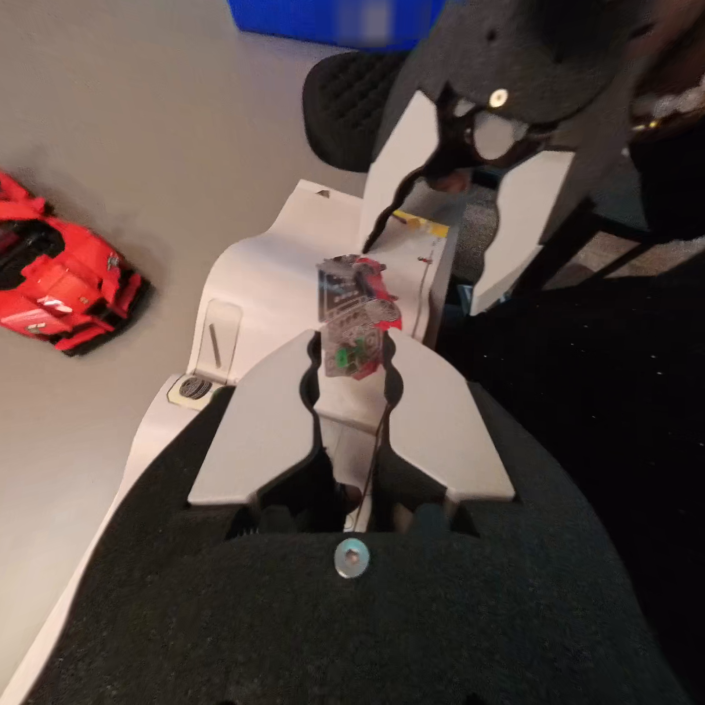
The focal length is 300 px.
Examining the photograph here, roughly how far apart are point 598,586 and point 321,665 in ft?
0.151

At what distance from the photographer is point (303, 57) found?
0.289 metres

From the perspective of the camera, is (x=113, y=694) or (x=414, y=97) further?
(x=414, y=97)

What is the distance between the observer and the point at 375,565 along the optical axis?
4.9 cm

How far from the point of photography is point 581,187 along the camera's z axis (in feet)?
0.436

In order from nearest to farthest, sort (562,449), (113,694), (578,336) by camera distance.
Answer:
(113,694)
(562,449)
(578,336)

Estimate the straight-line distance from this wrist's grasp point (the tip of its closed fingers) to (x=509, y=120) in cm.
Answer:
13.0

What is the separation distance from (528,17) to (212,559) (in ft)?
0.672

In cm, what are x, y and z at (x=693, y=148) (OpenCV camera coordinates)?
(21.2, -12.7, 18.4)

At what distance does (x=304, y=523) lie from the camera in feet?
0.505

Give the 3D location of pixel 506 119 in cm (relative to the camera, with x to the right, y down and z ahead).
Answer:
(7.1, -10.7, 13.6)

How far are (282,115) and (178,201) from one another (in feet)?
0.407

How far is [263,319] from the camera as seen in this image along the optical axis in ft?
0.590

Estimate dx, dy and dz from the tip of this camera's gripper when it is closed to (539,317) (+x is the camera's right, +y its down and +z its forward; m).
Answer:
(0.139, -0.017, 0.074)

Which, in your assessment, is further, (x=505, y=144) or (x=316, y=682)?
(x=505, y=144)

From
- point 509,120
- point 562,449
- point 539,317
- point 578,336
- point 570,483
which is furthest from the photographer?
point 539,317

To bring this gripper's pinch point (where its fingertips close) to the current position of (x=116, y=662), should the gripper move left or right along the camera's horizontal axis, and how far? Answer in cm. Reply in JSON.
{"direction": "left", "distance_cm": 3.1}

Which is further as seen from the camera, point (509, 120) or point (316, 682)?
point (509, 120)

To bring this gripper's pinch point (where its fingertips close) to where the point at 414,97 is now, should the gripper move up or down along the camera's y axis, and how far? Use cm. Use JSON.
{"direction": "up", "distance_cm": 12.2}

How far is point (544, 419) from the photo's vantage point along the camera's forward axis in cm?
18.3

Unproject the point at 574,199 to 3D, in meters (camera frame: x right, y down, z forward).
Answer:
(0.102, -0.070, 0.136)

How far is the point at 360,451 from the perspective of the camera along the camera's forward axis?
166 millimetres

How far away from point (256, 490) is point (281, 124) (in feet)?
0.995

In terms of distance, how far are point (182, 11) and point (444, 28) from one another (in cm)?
33.9

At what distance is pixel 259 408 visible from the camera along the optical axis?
0.086 meters

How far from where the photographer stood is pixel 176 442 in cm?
7.6

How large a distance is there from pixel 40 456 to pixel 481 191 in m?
1.417
